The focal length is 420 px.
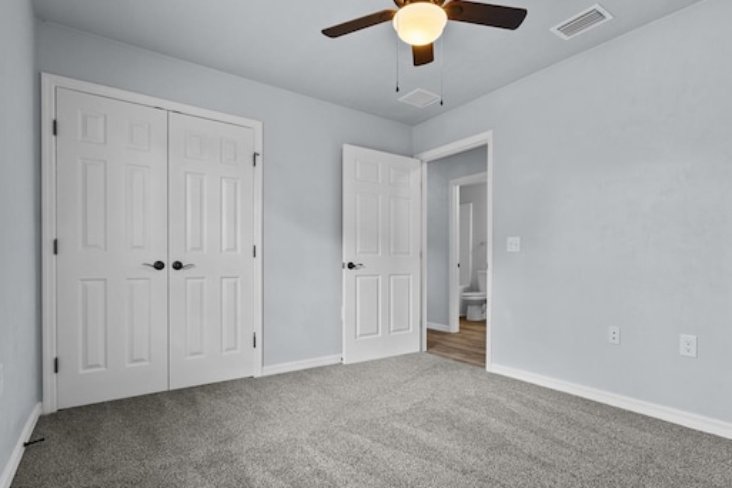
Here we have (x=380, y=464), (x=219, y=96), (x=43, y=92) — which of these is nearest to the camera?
(x=380, y=464)

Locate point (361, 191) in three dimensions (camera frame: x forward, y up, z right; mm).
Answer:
(4134, 498, -29)

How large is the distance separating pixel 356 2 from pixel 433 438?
2.55 metres

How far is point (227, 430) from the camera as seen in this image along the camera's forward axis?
2449 millimetres

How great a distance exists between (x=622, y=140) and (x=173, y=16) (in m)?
3.02

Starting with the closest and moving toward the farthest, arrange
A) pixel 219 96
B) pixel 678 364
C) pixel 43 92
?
pixel 678 364
pixel 43 92
pixel 219 96

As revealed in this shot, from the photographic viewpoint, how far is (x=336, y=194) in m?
4.08

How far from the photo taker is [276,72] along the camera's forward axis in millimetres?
3513

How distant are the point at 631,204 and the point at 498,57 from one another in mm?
1431

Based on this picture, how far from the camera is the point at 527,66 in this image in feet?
10.8

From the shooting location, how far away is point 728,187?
89.9 inches

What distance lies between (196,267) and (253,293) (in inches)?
19.5

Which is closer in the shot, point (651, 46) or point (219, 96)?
point (651, 46)

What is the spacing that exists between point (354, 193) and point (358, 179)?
158 millimetres

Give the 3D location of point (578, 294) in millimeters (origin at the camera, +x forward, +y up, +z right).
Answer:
(3004, -376, 1575)

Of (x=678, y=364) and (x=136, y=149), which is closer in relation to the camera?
(x=678, y=364)

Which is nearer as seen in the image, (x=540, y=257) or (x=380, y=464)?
(x=380, y=464)

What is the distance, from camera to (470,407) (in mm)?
2742

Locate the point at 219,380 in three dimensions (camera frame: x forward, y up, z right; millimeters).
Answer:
(3403, -1094, -1164)

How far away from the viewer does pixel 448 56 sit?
125 inches

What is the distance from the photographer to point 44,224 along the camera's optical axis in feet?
9.29

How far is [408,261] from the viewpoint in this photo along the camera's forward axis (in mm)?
4413

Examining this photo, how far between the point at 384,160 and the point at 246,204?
4.84 ft
